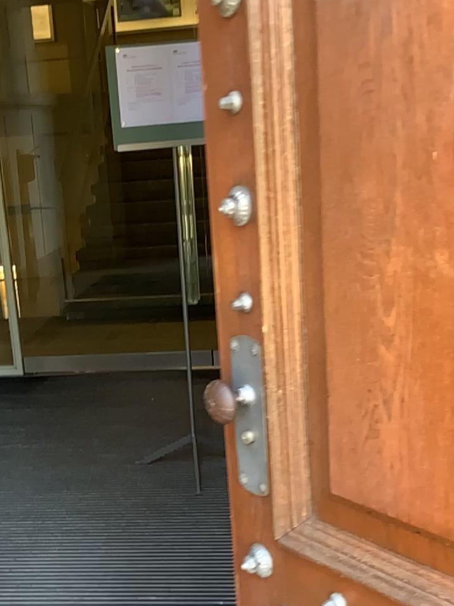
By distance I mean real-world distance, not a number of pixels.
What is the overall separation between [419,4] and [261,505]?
82 cm

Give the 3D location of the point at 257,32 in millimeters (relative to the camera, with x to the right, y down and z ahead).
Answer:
(41, -379, 1483)

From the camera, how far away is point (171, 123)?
425 centimetres

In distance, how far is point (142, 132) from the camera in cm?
425

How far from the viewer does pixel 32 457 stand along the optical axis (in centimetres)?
460

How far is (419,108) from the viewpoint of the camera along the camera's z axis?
128cm

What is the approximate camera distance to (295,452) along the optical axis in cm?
161

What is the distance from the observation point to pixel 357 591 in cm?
152

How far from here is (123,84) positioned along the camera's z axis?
13.8ft

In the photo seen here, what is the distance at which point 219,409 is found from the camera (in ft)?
5.59

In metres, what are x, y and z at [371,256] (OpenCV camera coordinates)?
(0.19, -0.06, 1.39)

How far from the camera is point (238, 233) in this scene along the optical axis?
1.63 meters

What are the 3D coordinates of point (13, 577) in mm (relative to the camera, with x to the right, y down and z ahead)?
(-743, 953, 3422)
